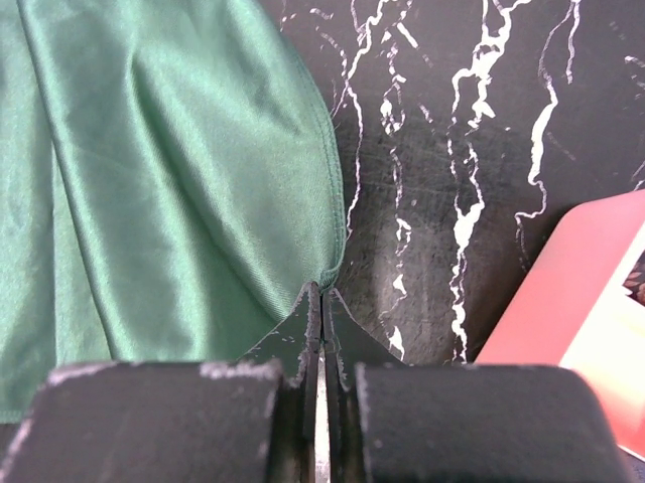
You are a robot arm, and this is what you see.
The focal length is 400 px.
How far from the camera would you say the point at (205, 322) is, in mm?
It's roughly 232 mm from the lens.
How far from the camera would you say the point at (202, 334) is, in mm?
It's roughly 232 mm from the lens.
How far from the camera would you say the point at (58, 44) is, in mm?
It's roughly 228 mm from the lens.
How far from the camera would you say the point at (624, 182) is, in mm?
It's roughly 233 mm from the lens.
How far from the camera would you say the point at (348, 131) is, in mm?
It's roughly 234 mm from the lens.
